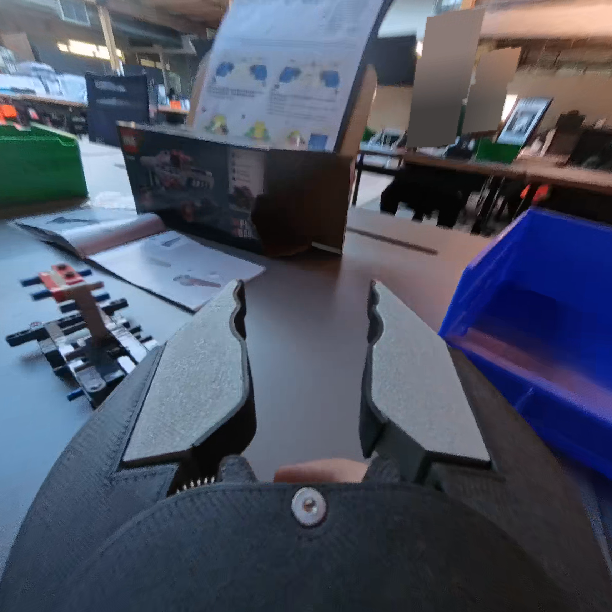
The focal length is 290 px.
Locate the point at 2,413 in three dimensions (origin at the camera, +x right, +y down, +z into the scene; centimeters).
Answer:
(-20.1, 7.2, 19.1)

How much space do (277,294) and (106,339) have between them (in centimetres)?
19.1

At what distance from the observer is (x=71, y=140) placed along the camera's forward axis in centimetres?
55.3

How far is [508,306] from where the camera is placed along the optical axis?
366 millimetres

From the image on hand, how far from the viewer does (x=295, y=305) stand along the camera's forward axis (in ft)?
1.066

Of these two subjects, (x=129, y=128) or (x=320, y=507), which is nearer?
(x=320, y=507)

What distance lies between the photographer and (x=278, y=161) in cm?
36.0

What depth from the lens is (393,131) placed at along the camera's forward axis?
1.622 meters

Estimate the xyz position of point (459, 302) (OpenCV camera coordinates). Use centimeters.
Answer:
(11.2, -0.2, 20.9)

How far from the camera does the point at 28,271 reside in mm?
335

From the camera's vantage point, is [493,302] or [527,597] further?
[493,302]

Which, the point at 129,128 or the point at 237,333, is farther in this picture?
the point at 129,128

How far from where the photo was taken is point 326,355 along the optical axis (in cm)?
26.3

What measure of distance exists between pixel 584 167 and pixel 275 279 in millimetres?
2409

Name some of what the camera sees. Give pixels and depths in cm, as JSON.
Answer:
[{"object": "blue bin", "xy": [566, 340], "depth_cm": 31.3}, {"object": "stand", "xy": [291, 55], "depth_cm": 48.5}, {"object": "green bin", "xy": [20, 166], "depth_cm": 48.1}]

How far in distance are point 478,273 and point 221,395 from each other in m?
0.223

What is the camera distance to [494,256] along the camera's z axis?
0.263m

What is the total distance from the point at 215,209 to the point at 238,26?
0.373 m
